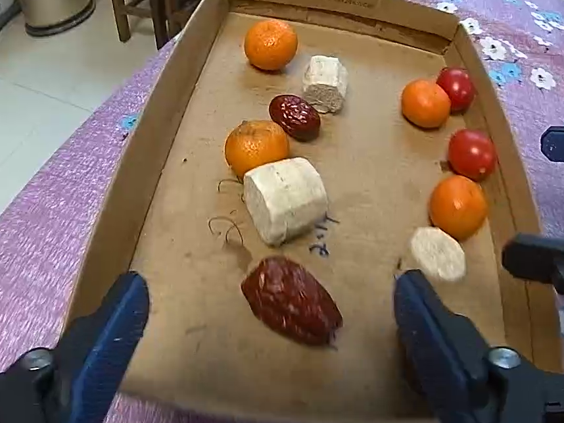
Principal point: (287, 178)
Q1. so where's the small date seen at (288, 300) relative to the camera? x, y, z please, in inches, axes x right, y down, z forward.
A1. 0.3, 2.0, 6.1

